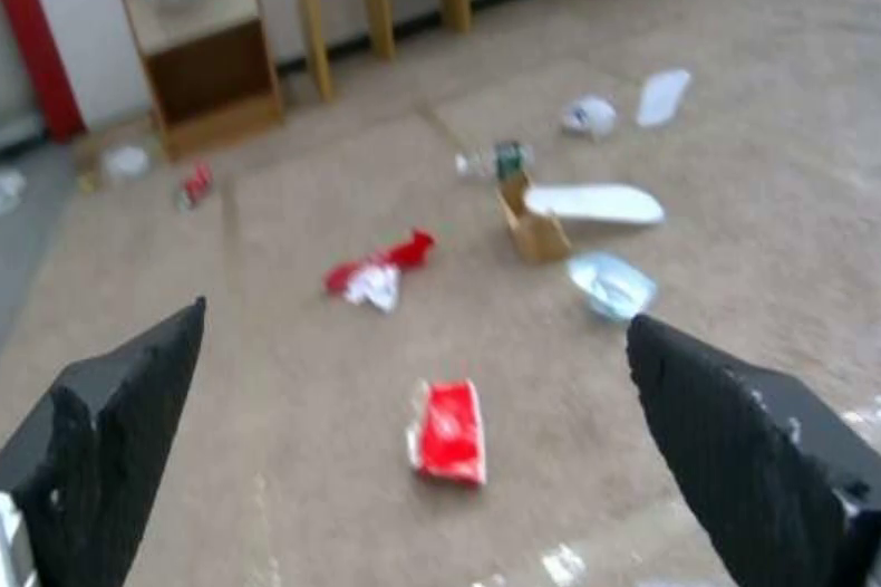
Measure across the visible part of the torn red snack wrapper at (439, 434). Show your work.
Actual span ≈ 10.4 cm
Endpoints: (407, 436), (483, 432)
Span in the image = √((483 − 407)² + (436 − 432)²) = 76 px
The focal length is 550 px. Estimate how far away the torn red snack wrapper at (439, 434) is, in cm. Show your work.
Distance from the camera = focal length × actual span ÷ span in the image = 550 × 10.4 ÷ 76 = 75.3 cm
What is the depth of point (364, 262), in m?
1.082
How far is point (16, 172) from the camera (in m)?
2.067
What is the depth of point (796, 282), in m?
0.847
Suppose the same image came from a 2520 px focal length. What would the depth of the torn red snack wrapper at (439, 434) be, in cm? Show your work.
Distance from the camera = focal length × actual span ÷ span in the image = 2520 × 10.4 ÷ 76 = 344.8 cm
